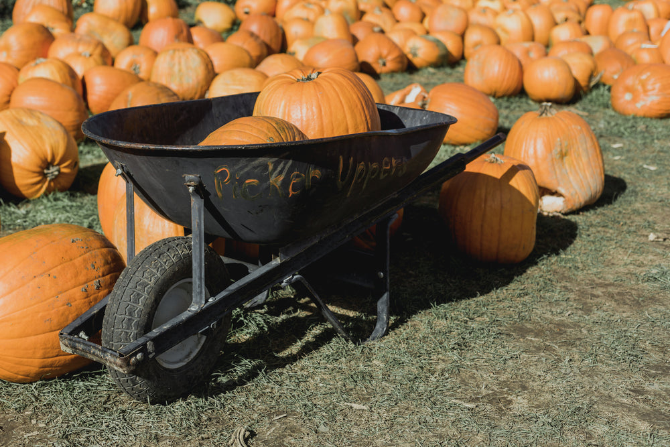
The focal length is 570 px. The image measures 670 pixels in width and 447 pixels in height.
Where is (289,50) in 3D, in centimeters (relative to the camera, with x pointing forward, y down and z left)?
(843, -254, 67)

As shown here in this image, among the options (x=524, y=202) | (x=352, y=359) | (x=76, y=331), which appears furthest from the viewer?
(x=524, y=202)

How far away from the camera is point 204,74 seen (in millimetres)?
6570

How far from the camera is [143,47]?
23.4 ft

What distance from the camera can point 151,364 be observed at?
216 cm

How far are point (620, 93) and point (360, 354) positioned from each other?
5.97m

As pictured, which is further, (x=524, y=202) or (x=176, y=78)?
(x=176, y=78)

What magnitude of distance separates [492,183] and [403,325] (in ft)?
3.90

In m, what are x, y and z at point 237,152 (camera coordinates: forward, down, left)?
(1.94, -0.24, 0.33)

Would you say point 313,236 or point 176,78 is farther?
point 176,78

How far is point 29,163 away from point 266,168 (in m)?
3.05

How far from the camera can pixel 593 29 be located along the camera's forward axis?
1040cm

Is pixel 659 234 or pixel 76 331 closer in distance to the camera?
pixel 76 331

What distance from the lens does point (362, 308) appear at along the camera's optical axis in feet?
10.5

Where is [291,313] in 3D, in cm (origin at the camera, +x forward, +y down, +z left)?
(313, 49, 24)

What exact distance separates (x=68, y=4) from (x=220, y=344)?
8984 millimetres

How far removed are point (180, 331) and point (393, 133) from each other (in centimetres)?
113

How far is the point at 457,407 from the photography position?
95.0 inches

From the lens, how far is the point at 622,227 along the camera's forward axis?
14.0 ft

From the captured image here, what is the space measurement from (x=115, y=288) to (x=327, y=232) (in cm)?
89

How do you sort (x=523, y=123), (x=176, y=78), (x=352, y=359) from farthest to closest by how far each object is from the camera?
(x=176, y=78), (x=523, y=123), (x=352, y=359)

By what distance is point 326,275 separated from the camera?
10.3ft

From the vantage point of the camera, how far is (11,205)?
14.5 ft
